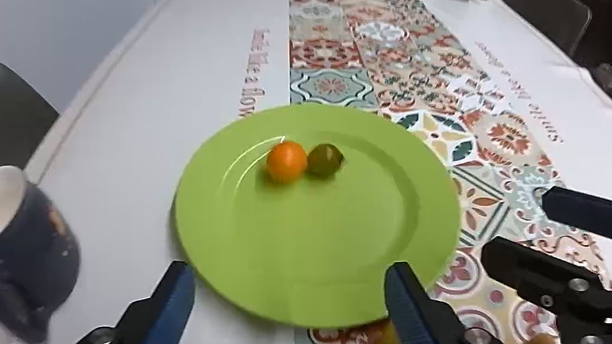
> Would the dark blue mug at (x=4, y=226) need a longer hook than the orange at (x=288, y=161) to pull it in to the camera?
no
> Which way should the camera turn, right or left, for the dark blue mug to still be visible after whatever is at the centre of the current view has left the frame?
left
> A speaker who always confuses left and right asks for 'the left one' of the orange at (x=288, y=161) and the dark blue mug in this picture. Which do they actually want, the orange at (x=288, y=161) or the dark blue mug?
the orange
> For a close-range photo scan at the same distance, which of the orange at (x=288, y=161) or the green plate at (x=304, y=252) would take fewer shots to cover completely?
the orange
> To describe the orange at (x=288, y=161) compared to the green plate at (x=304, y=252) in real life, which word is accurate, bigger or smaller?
smaller
